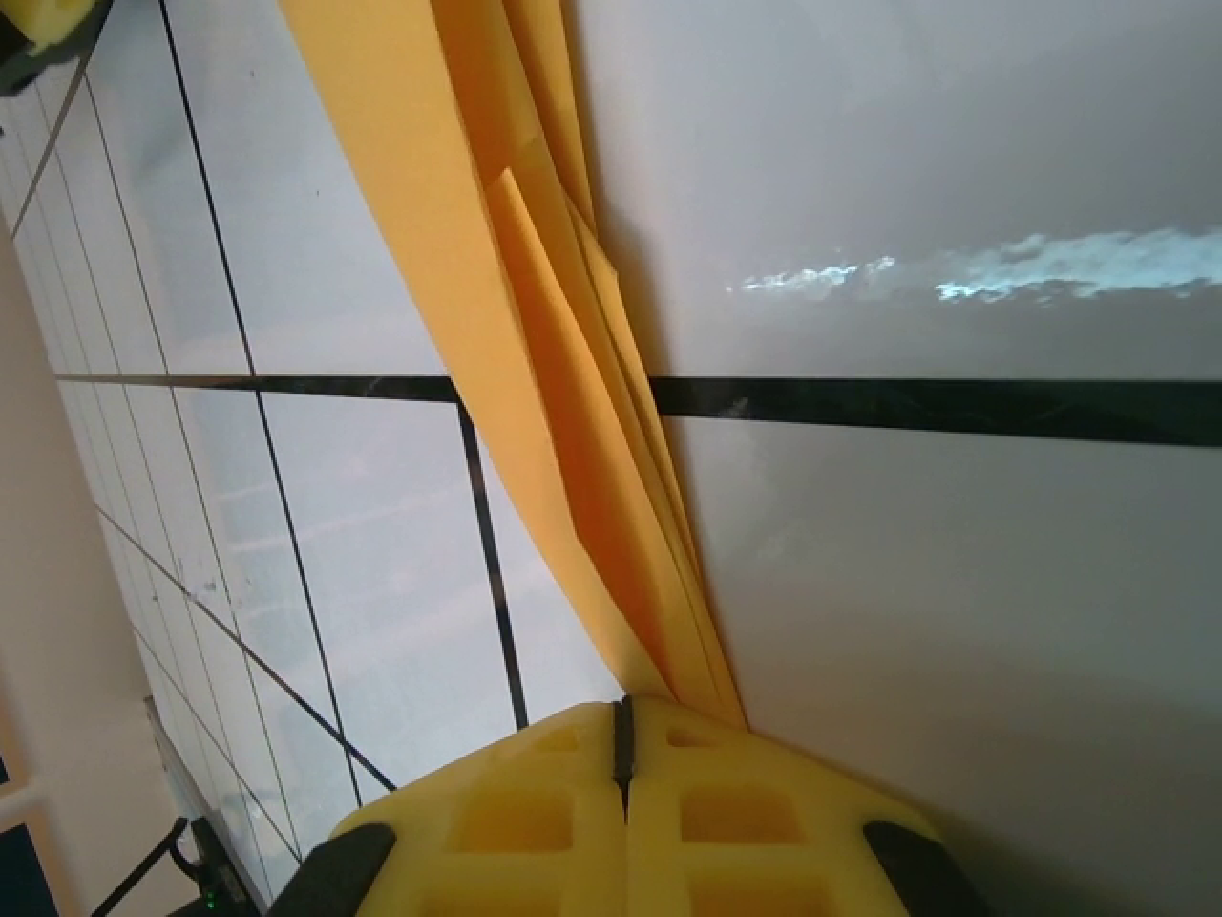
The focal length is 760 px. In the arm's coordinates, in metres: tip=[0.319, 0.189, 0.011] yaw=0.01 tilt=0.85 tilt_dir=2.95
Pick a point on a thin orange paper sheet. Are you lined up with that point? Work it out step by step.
Thin orange paper sheet: at (447, 96)
Where the gripper would land if lowered straight down: (649, 731)
Gap right in the picture ≈ -0.013 m
Gap up in the picture ≈ 0.074 m
Picture right, in the arm's axes = (cos(yaw), sin(yaw)) = (cos(0.01), sin(0.01)) = (1.000, 0.010)
Picture up, in the arm's axes = (-sin(yaw), cos(yaw)) = (-0.010, 1.000)
Move = gap right × picture right + gap up × picture up = -0.013 × (1.000, 0.010) + 0.074 × (-0.010, 1.000) = (-0.014, 0.074) m
Goal = tip + move = (0.319, 0.189) + (-0.014, 0.074) = (0.305, 0.263) m
Length of the move = √((-0.014)² + 0.074²) = 0.075 m
Lined up (within 0.02 m)? 0.075 ≥ 0.02, so no
